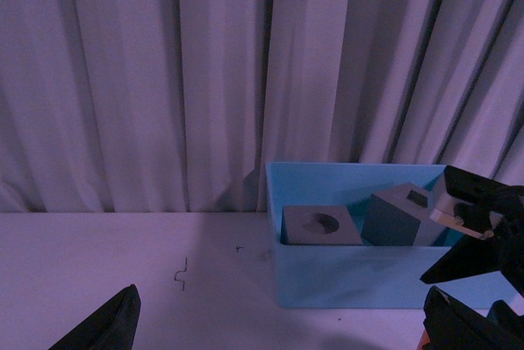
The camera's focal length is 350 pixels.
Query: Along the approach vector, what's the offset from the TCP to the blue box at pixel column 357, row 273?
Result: 24 cm
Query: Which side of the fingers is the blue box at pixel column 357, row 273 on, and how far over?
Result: 12 cm to the right
